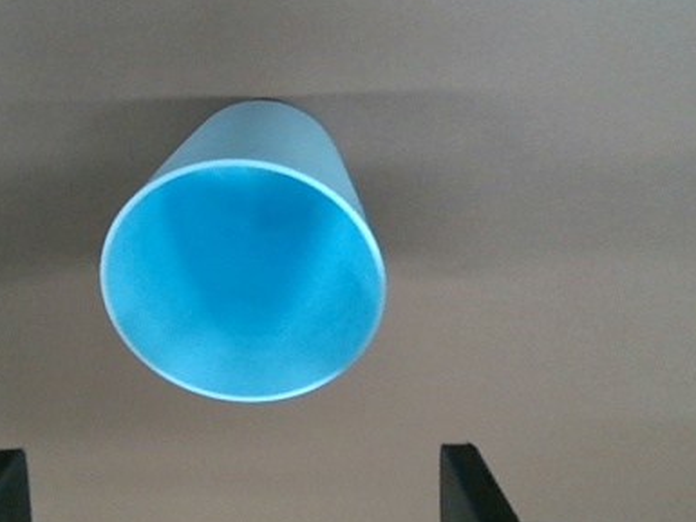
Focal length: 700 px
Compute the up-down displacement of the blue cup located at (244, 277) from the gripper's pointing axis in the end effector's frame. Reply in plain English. 21 millimeters up in the tool frame.
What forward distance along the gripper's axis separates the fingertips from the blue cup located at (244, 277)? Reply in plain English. The blue cup located at (244, 277): 91 millimeters.
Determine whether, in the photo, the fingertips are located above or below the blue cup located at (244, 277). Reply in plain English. In the photo, the fingertips are below the blue cup located at (244, 277).
